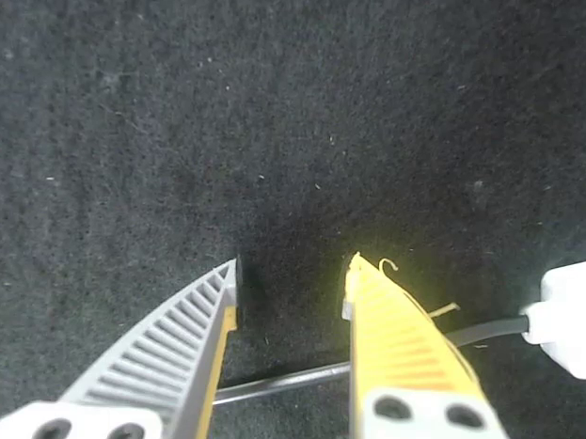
How distant is the point at (572, 359) from the point at (288, 373) in centimeters? 8.0
Tell me the distance from the viewpoint to the point at (28, 219). [centimeters] 12.0
How far does the point at (508, 310) lie from the point of view of this shot in centimeters? 13.1
distance camera the point at (386, 305)
[centimeters] 9.9
